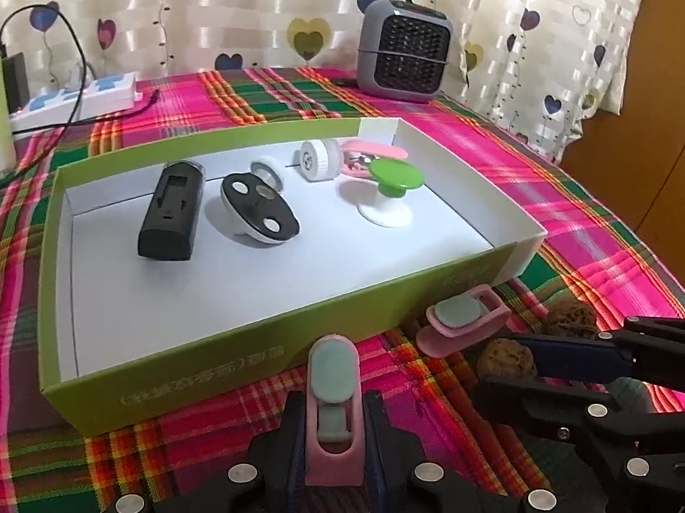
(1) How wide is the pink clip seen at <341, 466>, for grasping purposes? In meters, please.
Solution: 0.017m
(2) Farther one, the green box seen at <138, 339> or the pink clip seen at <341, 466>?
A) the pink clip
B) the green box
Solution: B
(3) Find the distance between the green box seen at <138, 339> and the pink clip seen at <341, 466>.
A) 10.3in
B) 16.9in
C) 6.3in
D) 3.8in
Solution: D
